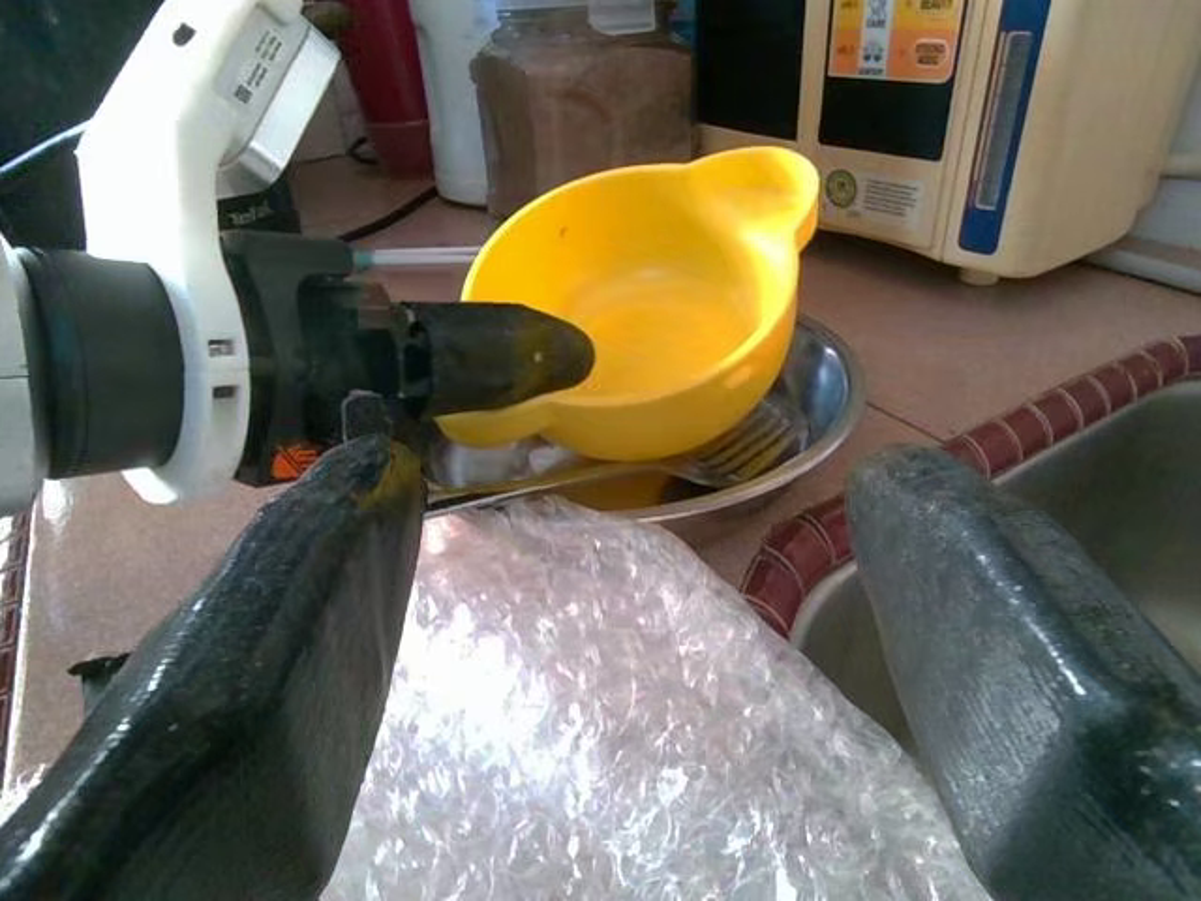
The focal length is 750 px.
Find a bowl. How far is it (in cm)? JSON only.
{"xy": [638, 299], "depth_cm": 28.1}
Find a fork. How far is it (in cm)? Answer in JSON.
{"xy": [744, 445], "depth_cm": 24.4}
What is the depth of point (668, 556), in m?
0.163
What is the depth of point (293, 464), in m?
0.178
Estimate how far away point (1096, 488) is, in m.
0.308
